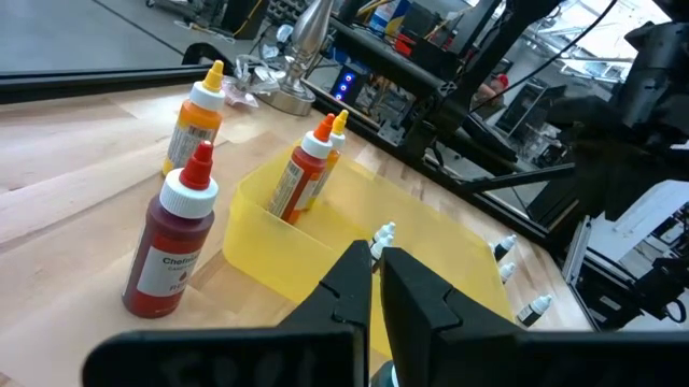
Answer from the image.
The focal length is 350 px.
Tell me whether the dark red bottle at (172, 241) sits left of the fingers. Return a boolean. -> true
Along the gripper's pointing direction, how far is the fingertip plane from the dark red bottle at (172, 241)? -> Roughly 7.6 cm.
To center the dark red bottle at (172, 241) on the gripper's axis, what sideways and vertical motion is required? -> Left 10.7 cm, down 3.3 cm.
